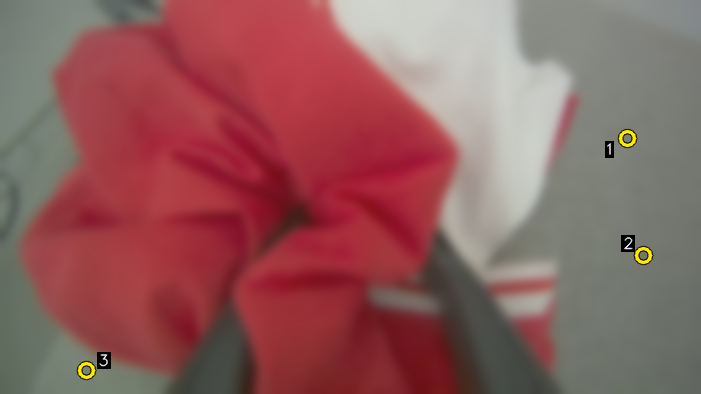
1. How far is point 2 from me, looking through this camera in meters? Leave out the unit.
0.094
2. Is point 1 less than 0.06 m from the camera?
No
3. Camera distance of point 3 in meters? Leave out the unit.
0.090
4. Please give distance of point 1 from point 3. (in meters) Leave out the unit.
0.241
